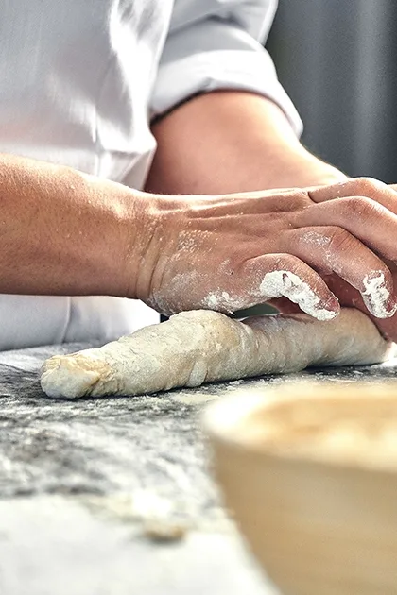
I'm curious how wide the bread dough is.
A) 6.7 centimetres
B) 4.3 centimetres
B

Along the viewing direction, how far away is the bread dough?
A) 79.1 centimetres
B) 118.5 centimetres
A

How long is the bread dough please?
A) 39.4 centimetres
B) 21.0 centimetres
B

